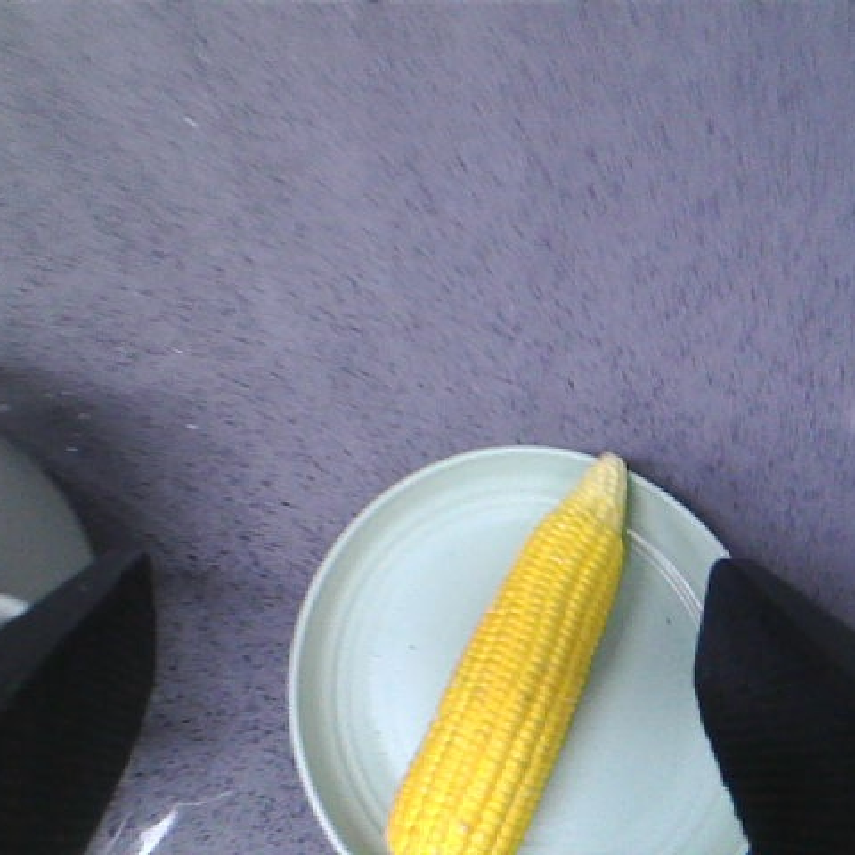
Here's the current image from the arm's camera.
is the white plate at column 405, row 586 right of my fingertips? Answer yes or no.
no
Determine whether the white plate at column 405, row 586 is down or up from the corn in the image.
up
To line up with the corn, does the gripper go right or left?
right
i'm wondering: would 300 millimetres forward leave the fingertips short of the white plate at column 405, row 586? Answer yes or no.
no
